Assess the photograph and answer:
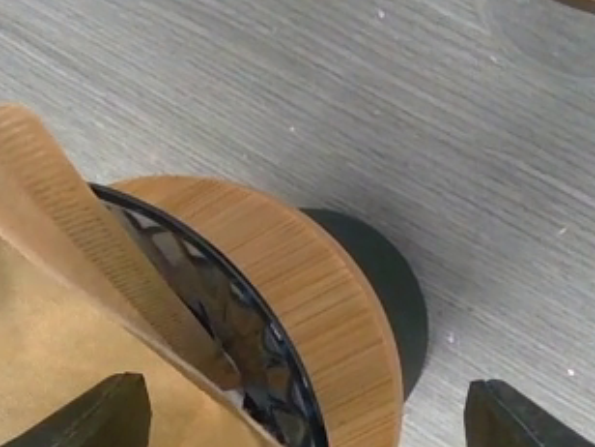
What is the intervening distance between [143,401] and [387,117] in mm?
195

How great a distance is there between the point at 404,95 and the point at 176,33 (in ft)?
0.304

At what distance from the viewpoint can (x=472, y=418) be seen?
0.475 feet

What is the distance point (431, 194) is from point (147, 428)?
187 mm

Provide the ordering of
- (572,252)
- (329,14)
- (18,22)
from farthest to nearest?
1. (18,22)
2. (329,14)
3. (572,252)

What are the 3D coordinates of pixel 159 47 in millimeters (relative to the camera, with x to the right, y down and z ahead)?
(-54, -68, 335)

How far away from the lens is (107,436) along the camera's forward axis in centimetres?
12.2

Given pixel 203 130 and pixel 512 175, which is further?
pixel 203 130

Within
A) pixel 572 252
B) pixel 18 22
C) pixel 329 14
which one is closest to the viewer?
pixel 572 252

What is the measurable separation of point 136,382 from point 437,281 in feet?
0.621

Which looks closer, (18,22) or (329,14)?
(329,14)

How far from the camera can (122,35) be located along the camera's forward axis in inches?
13.35

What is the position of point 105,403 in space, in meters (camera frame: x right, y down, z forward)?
(-0.029, 0.027, 0.125)

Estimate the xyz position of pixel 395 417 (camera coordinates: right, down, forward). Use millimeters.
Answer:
(21, 41, 172)

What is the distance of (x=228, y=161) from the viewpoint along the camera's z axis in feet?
1.080

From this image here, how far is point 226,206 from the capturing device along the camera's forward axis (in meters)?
0.178

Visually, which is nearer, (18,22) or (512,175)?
(512,175)

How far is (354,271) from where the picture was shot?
6.93 inches

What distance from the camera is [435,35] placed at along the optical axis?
30.9 cm

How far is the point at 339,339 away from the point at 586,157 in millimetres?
163

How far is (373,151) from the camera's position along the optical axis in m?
0.315

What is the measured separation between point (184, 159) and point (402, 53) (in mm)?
94

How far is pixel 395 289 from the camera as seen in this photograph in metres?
0.304
